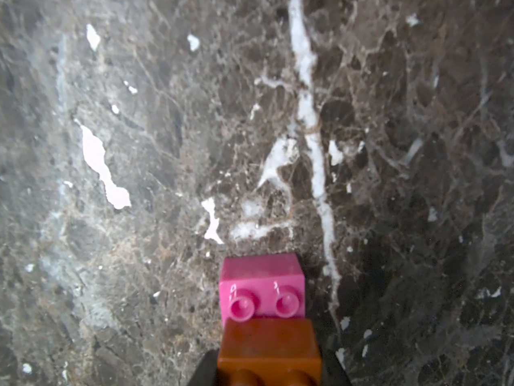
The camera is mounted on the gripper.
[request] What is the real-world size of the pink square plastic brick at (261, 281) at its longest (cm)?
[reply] 3.1 cm
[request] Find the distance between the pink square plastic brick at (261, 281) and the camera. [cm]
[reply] 9.8 cm
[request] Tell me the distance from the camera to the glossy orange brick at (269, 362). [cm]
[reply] 8.2 cm
